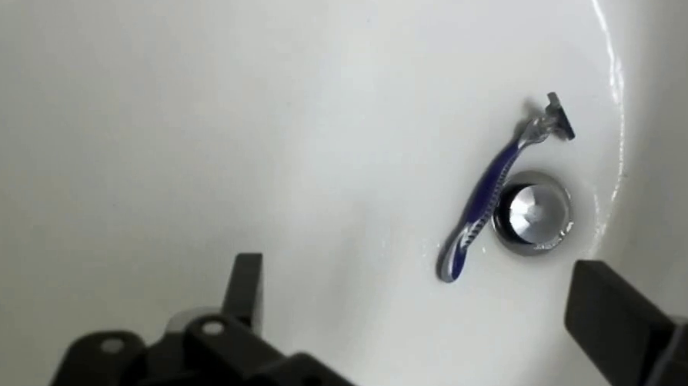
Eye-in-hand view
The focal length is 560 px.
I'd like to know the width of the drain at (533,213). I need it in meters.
approximately 0.049 metres
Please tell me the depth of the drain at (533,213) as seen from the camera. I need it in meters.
approximately 0.342 metres
